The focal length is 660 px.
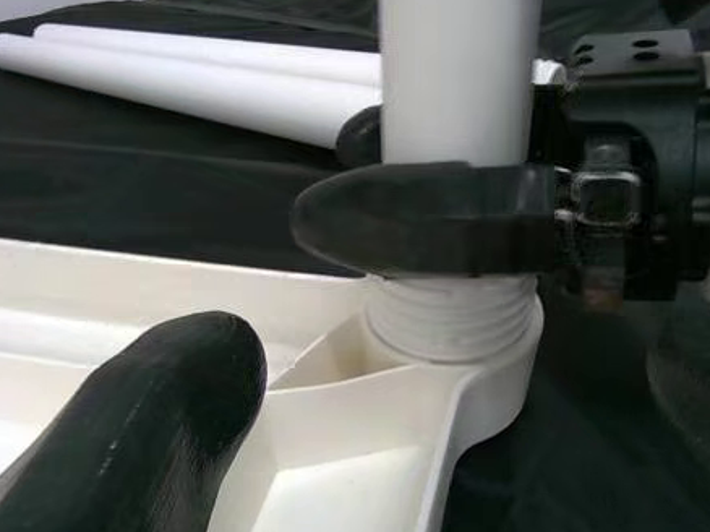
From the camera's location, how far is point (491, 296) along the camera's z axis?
0.483 feet

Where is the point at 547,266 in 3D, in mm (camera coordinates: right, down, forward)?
(40, 0, 134)

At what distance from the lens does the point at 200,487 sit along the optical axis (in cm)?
7.5

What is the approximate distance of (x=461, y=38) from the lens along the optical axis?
0.13 meters

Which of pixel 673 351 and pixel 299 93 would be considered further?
pixel 299 93

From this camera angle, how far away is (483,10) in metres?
0.13

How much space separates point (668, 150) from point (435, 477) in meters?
0.08

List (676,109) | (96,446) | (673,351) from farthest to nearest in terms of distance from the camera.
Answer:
(676,109) → (673,351) → (96,446)

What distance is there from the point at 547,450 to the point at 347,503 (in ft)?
0.18

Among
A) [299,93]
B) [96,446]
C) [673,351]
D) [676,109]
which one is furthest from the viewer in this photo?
[299,93]

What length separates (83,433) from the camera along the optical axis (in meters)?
0.07

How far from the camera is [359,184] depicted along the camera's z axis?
0.14m

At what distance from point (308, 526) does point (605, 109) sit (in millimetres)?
114

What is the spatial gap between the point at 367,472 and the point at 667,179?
97 millimetres

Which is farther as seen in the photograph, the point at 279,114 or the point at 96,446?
the point at 279,114

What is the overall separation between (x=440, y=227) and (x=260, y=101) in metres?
0.21

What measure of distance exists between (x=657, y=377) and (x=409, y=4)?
0.09 metres

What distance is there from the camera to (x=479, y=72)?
0.13 meters

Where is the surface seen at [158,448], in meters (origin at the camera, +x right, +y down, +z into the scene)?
(-0.020, 0.018, 0.067)

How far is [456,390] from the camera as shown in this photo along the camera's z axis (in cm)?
15.4

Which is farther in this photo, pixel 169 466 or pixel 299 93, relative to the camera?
pixel 299 93

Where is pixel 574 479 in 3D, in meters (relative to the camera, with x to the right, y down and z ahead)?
(0.055, 0.053, 0.158)

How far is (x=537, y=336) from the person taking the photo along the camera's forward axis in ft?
0.54
